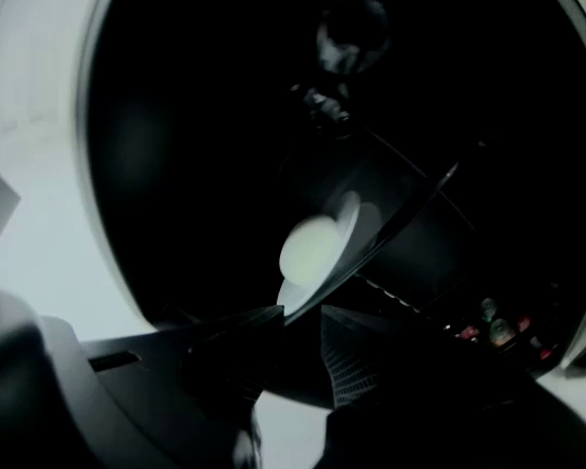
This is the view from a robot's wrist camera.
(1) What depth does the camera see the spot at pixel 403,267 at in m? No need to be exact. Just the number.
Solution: 0.36
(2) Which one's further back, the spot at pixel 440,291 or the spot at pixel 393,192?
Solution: spot at pixel 440,291
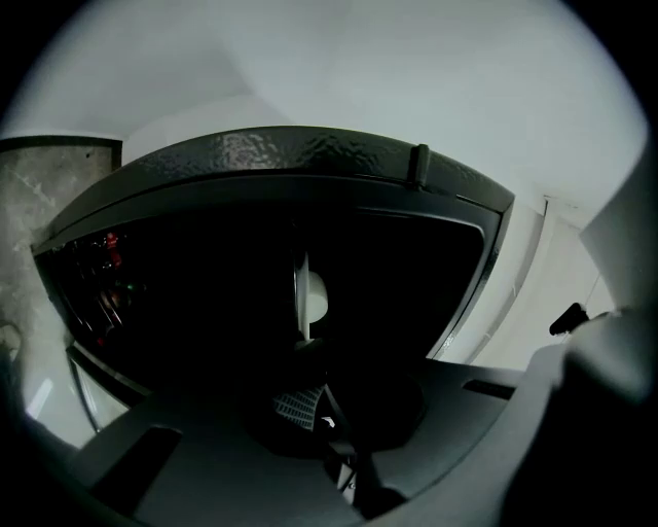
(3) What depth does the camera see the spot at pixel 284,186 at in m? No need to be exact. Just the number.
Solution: 0.06
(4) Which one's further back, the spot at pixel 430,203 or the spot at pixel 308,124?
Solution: spot at pixel 308,124
